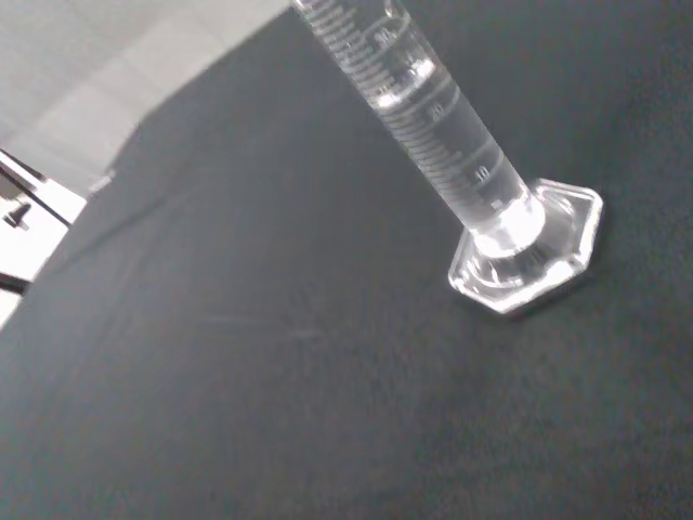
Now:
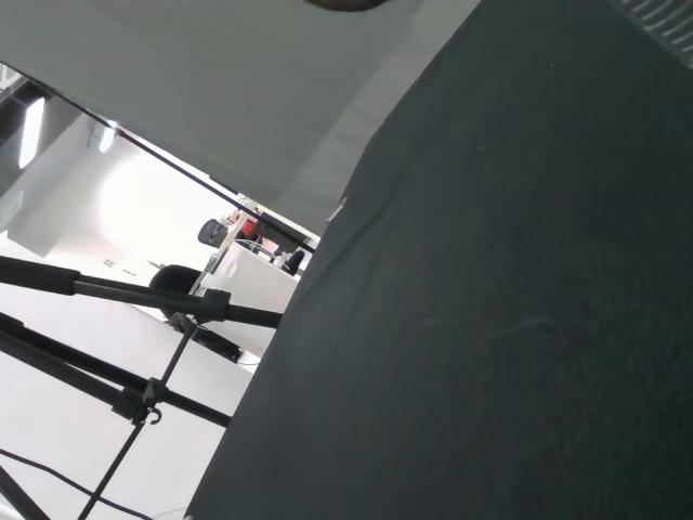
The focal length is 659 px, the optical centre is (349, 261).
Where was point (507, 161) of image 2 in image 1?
[293, 192]
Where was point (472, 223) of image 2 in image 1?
[259, 238]
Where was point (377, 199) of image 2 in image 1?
[156, 186]
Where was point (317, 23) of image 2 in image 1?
out of view
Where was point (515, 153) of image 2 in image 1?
[301, 187]
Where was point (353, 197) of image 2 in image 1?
[126, 175]
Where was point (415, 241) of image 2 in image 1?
[200, 240]
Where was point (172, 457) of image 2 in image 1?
out of view
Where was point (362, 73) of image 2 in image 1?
[137, 37]
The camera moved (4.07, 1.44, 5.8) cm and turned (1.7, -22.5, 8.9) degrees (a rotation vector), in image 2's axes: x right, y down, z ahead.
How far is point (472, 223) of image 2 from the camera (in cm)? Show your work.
Same point in image 1: (259, 238)
Lens distortion: small
Without the rotation = (259, 238) rotated by (-1.7, 22.5, -8.9) degrees = (520, 251)
Parallax in x = 520 - 472 = 48 px
Pixels from centre = 520 - 349 = 171 px
Depth = (focal length × move right - pixels from centre × move ahead) / parallax = (659 × 4.07 - 171 × 5.8) / 48 = (2682.13 - 991.8) / 48 = 1690.33 / 48 = 35.2 cm
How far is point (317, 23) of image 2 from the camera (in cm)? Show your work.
Same point in image 1: out of view, so can't triangulate
Estimated depth ≈ 162.6 cm
